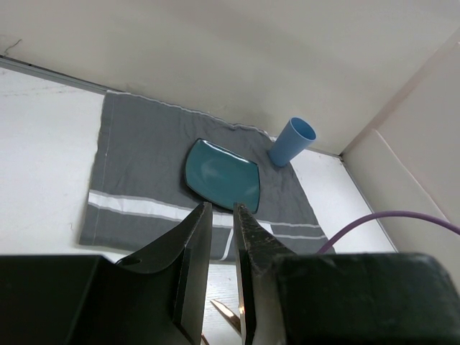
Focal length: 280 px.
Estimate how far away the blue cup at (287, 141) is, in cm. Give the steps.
Real size ≈ 13.8 cm
Edge pixels: (269, 157), (308, 124)
Size in pixels = √((308 − 269)² + (157 − 124)²) = 51 px
Distance = focal length × real size / size in pixels = 280 × 13.8 / 51 = 75.8 cm
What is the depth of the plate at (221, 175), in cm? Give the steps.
Real size ≈ 18.5 cm
Edge pixels: (186, 161), (260, 194)
Size in pixels = √((260 − 186)² + (194 − 161)²) = 81 px
Distance = focal length × real size / size in pixels = 280 × 18.5 / 81 = 64.0 cm
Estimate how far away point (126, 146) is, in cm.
56.9
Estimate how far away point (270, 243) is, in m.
0.089
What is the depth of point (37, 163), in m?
0.458
